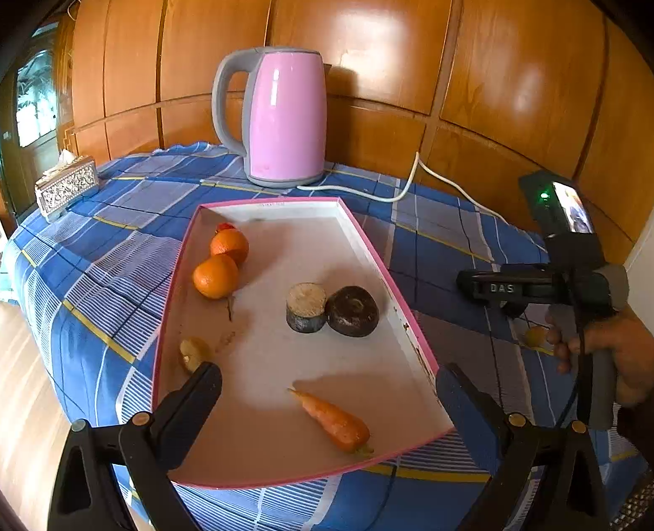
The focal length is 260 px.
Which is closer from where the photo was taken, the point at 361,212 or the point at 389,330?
the point at 389,330

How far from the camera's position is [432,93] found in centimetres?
41.6

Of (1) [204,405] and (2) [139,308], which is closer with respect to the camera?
(1) [204,405]

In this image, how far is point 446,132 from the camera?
0.46 m

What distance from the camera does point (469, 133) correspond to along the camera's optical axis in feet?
1.45

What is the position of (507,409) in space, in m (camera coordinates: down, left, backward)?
(0.124, -0.162, -0.160)

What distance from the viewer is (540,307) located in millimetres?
287

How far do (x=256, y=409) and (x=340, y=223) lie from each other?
0.814 ft

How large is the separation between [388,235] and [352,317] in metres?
0.18

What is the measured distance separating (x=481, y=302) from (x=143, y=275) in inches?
15.44

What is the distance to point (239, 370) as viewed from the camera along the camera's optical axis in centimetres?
17.0

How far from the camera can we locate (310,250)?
29.0cm

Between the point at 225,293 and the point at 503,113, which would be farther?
the point at 503,113

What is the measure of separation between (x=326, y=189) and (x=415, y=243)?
175 mm

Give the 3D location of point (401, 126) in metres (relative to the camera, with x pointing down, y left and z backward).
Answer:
(-0.303, -0.158, -0.481)

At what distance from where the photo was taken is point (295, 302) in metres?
0.20

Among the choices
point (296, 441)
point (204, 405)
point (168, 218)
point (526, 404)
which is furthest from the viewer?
point (168, 218)

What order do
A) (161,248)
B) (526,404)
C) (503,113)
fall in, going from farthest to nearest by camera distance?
(503,113), (161,248), (526,404)

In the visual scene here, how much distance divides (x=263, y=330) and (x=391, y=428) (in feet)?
0.41

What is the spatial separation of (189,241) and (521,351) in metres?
0.39

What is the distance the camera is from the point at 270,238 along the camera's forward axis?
299 millimetres

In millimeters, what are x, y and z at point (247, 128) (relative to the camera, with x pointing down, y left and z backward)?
(-228, 129, -367)

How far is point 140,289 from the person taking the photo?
0.21 meters
